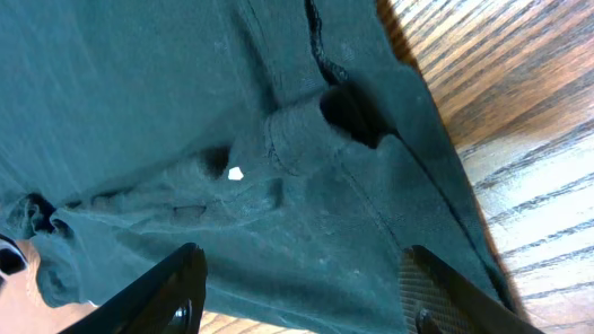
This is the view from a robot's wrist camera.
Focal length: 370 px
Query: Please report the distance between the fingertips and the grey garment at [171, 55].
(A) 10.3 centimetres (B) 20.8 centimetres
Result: A
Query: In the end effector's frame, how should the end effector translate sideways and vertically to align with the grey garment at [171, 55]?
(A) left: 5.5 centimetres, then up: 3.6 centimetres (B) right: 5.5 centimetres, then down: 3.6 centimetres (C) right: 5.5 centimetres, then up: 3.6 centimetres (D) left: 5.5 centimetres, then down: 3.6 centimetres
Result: A
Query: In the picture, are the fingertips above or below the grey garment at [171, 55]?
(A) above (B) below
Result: B
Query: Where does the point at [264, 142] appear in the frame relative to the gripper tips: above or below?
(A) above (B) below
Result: A
